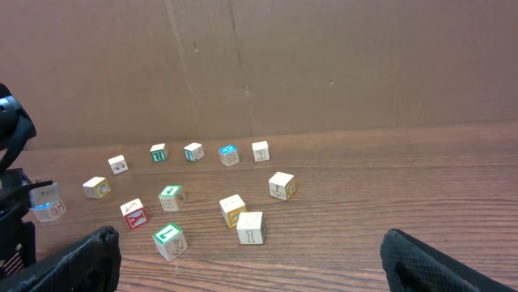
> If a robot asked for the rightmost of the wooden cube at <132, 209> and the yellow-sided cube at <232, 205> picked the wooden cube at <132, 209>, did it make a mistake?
Yes
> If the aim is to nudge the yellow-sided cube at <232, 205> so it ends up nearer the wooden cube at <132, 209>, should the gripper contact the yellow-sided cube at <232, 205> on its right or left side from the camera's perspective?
Right
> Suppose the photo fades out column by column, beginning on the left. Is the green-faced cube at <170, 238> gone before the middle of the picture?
Yes
